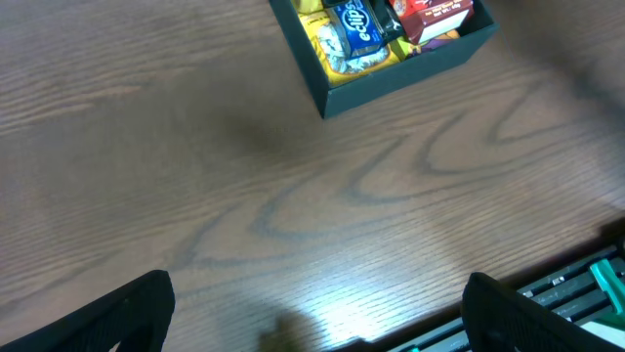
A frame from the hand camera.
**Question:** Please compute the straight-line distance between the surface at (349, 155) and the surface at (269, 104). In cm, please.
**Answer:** around 11.8cm

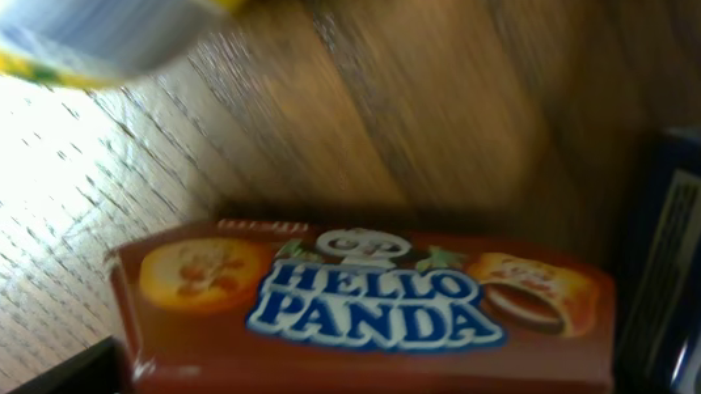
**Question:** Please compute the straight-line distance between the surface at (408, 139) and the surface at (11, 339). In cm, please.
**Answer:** around 9.7cm

